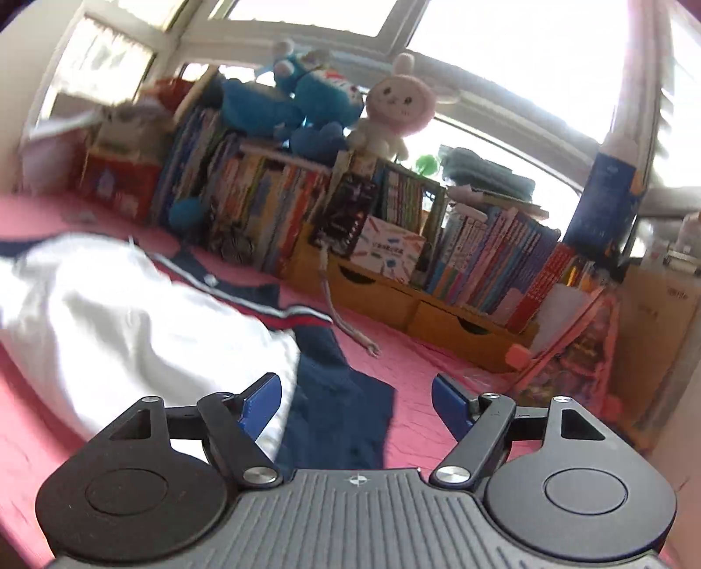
From the lens, point (617, 299) is about 35.0 centimetres away.
Point (428, 363) sits 51.9 centimetres from the camera.
A string stretched from point (392, 163) to point (490, 126) would measure 28.7 centimetres.
The image puts point (392, 163) at a depth of 61.6 centimetres.
Measured from the camera, point (490, 126) is 65.9 centimetres away.
The camera's distance to point (596, 343) comes out to 37.8 centimetres.
Of point (214, 195) and point (304, 385), the more remote from the camera is point (214, 195).
